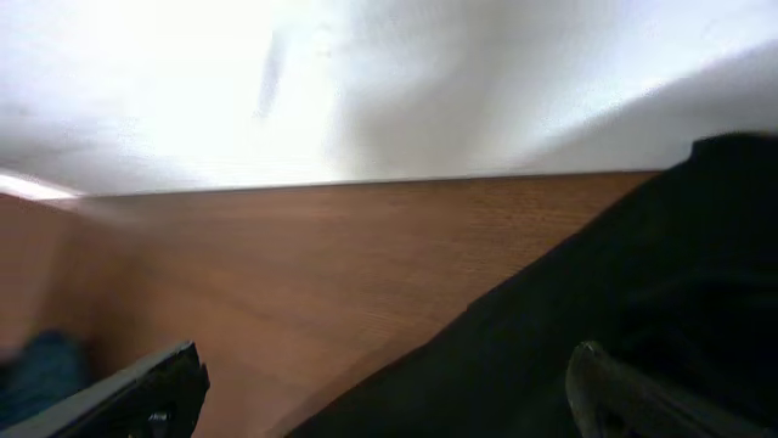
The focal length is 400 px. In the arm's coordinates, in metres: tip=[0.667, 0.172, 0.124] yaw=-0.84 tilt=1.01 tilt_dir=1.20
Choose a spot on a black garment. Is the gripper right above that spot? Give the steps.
Black garment: at (654, 285)
Where the gripper would land: (532, 378)
Error right in the image ≈ 0.056 m
Error up in the image ≈ 0.034 m
Image right, in the arm's axes = (cos(yaw), sin(yaw)) = (cos(-0.84), sin(-0.84)) = (0.667, -0.745)
Image up, in the arm's axes = (-sin(yaw), cos(yaw)) = (0.745, 0.667)
Move = error right × image right + error up × image up = 0.056 × (0.667, -0.745) + 0.034 × (0.745, 0.667) = (0.063, -0.019) m
Target = tip + move = (0.667, 0.172) + (0.063, -0.019) = (0.730, 0.153) m
Distance to move = √(0.063² + (-0.019)²) = 0.066 m
Lined up (within 0.02 m)? 0.066 ≥ 0.02, so no
